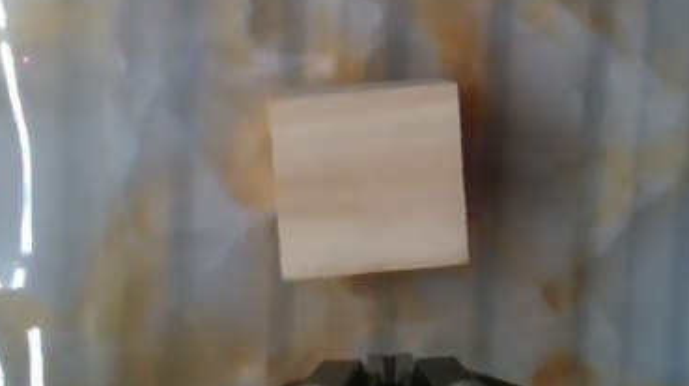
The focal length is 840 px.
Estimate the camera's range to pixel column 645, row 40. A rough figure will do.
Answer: 32 cm or so.
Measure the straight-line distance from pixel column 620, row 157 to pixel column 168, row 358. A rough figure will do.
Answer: It's about 19 cm.
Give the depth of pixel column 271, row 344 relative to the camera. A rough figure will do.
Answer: Close to 34 cm.
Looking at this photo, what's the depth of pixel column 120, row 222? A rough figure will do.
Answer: About 32 cm.
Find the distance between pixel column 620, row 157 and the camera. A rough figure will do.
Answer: Depth: 33 cm.
